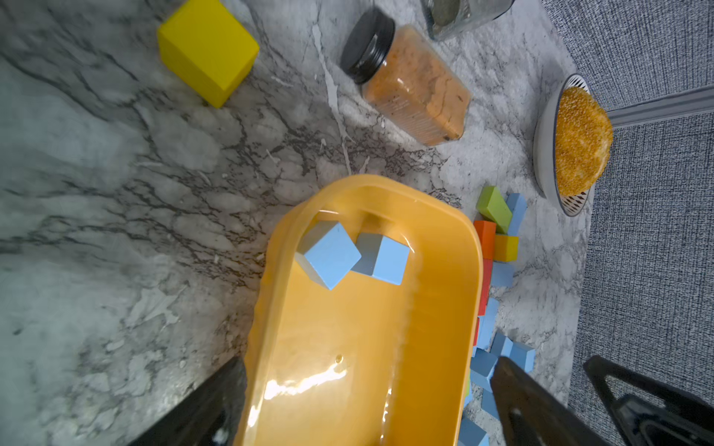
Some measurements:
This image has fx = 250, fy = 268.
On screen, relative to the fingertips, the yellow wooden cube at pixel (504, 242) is higher.
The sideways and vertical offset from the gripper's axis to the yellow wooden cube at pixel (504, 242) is 166 mm to the right and 61 mm down.
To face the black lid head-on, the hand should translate 4 mm to the right and 116 mm up.
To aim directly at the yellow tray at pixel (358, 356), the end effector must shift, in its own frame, down.
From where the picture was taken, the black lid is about 152 mm away.
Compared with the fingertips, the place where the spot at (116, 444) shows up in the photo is lower.
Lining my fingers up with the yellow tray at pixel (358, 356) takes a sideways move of 5 mm to the left.
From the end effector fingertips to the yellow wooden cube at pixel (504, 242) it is 264 mm.
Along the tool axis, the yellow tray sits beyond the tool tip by 75 mm.
